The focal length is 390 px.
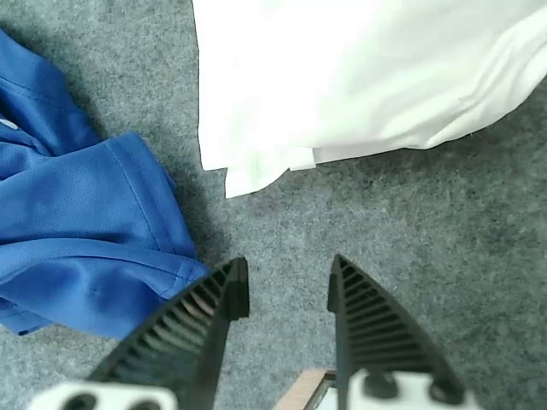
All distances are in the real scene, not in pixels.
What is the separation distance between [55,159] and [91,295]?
2.66 inches

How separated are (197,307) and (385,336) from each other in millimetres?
48

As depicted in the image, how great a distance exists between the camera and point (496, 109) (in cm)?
18.1

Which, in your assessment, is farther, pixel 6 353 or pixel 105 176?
pixel 6 353

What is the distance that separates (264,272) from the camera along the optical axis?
0.727 ft

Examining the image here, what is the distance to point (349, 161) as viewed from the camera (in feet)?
0.69

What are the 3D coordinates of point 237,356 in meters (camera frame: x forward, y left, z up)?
(0.230, 0.021, -0.089)

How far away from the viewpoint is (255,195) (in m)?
0.22

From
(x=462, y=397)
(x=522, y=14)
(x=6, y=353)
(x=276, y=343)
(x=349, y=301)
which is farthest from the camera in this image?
(x=6, y=353)

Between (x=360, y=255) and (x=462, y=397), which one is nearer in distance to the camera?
(x=462, y=397)

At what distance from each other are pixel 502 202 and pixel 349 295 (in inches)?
5.45

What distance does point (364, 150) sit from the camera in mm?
195

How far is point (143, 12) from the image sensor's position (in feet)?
0.71

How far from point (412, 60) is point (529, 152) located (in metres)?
0.08

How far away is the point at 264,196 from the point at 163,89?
8.4cm

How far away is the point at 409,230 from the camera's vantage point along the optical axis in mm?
209

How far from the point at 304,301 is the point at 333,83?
4.66 inches

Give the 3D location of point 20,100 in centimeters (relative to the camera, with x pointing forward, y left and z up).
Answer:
(19.5, 12.7, 5.4)

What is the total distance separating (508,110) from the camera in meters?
0.18

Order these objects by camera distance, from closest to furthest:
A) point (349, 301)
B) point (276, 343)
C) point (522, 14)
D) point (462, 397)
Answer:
point (462, 397)
point (349, 301)
point (522, 14)
point (276, 343)

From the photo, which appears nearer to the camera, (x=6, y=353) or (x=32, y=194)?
(x=32, y=194)

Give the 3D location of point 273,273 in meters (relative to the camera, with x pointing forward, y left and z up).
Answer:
(0.221, -0.001, -0.038)

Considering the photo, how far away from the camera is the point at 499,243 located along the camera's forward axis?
20.4 centimetres
